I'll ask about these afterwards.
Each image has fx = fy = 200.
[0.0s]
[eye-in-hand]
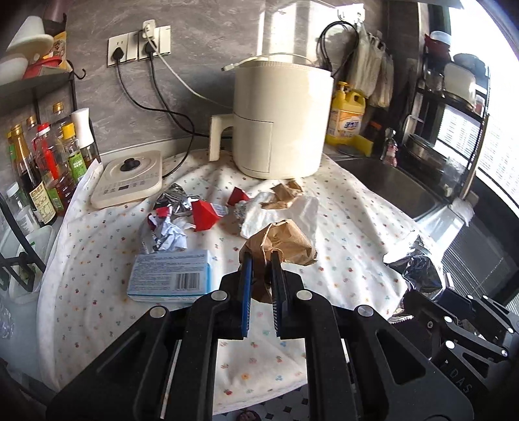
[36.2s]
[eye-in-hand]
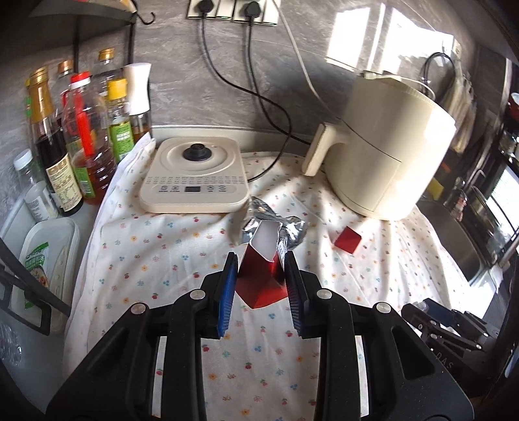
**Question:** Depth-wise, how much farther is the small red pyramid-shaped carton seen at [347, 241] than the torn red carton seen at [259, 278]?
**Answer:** Depth difference is 0.159 m.

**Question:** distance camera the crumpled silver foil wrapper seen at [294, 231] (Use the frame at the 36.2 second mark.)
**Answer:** 0.262 m.

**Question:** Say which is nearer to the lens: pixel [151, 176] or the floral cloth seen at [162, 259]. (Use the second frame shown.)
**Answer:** The floral cloth seen at [162, 259] is in front.

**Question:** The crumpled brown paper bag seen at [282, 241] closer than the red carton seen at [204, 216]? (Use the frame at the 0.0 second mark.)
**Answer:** yes

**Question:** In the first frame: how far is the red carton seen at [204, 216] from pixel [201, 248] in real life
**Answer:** The distance is about 0.052 m.

